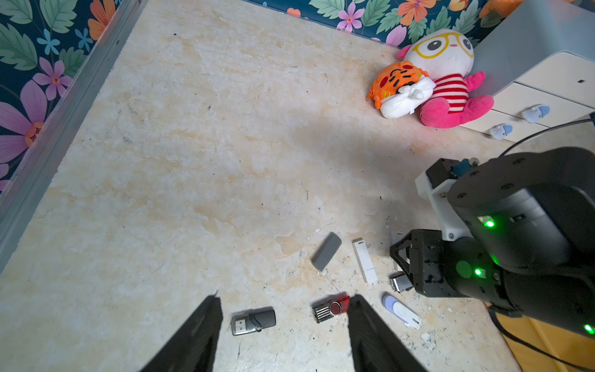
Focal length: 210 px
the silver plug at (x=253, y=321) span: 5.4 centimetres
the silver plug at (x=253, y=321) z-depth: 25.7 centimetres
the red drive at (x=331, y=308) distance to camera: 27.6 centimetres
